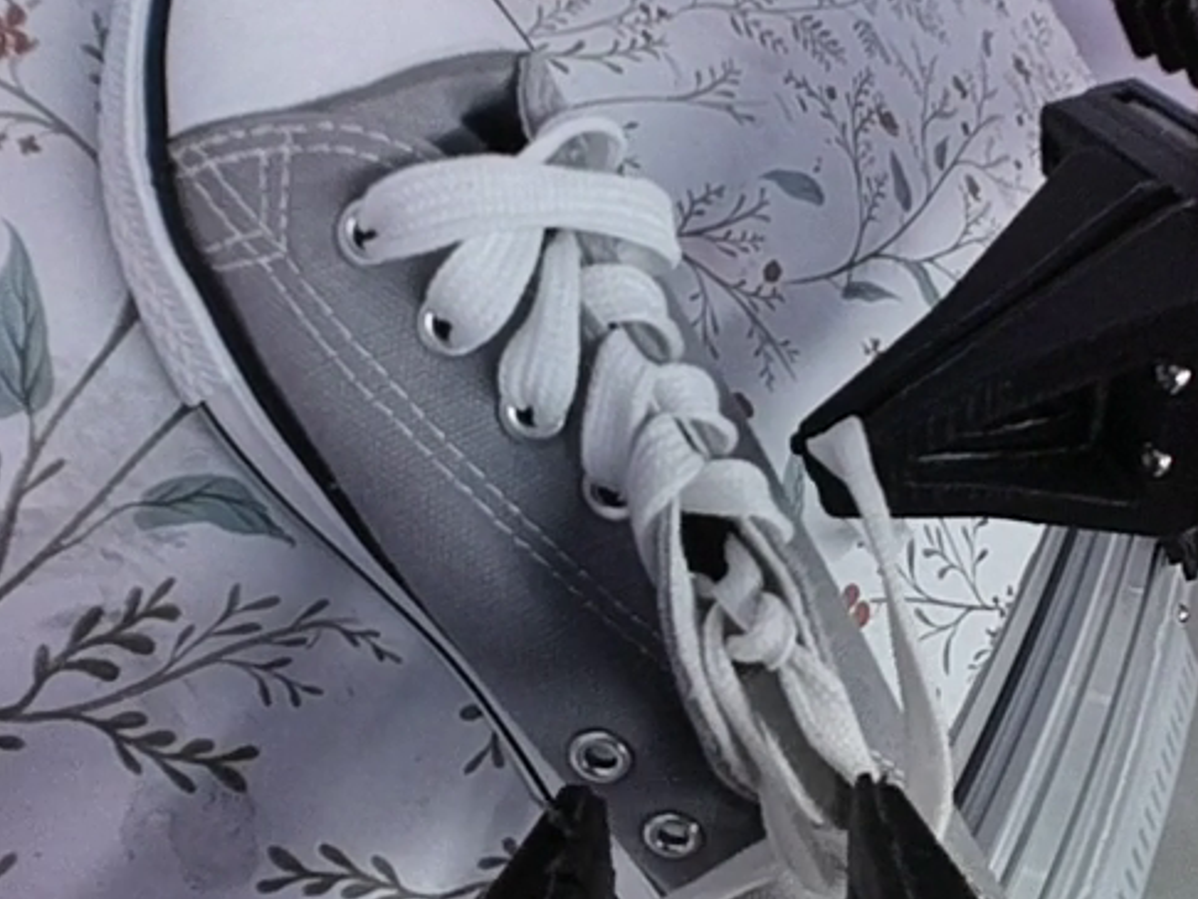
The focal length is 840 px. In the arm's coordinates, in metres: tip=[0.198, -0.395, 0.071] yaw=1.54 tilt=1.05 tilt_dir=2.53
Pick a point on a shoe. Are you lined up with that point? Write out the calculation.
Shoe: pixel (393, 263)
Where the gripper would land if lowered straight down: (617, 801)
Offset right in the picture: about -0.042 m
Offset up in the picture: about 0.068 m
Picture right, in the arm's axes = (cos(yaw), sin(yaw)) = (cos(1.54), sin(1.54)) = (0.031, 1.000)
Picture up, in the arm's axes = (-sin(yaw), cos(yaw)) = (-1.000, 0.031)
Move = offset right * picture right + offset up * picture up = -0.042 * (0.031, 1.000) + 0.068 * (-1.000, 0.031) = (-0.069, -0.040) m
Goal = tip + move = (0.198, -0.395) + (-0.069, -0.040) = (0.129, -0.435) m
Distance to move = sqrt((-0.069)^2 + (-0.040)^2) = 0.080 m
Lined up (within 0.02 m)? 0.080 >= 0.02, so no
